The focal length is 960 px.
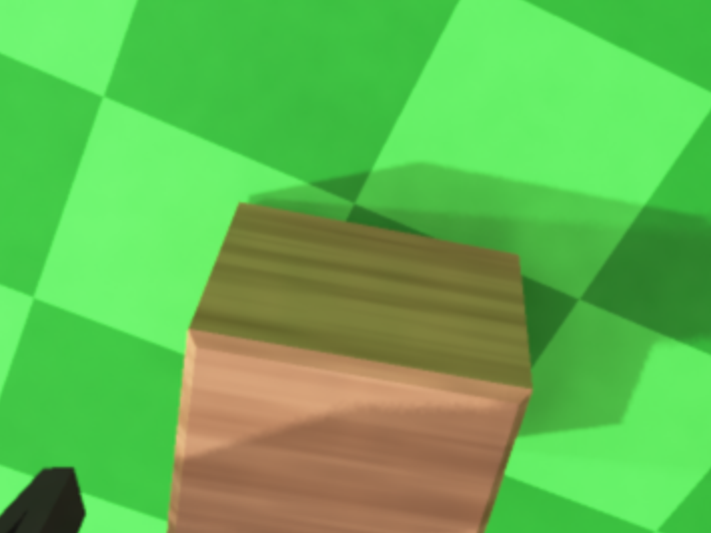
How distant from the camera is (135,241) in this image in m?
0.156

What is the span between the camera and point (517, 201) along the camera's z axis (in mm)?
146

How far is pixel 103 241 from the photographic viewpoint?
157mm

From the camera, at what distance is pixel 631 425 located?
0.553 ft

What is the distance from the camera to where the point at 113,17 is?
136 millimetres

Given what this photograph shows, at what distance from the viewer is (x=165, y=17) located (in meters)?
0.135

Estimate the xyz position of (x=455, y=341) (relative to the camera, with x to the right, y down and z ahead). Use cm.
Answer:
(1.3, 1.0, 12.9)

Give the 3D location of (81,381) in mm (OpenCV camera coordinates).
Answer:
(-47, 20, 173)

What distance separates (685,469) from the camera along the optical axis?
17.3 centimetres

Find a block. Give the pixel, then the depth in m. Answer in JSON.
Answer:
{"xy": [347, 405], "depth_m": 0.125}

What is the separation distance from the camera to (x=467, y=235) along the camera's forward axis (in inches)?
5.91
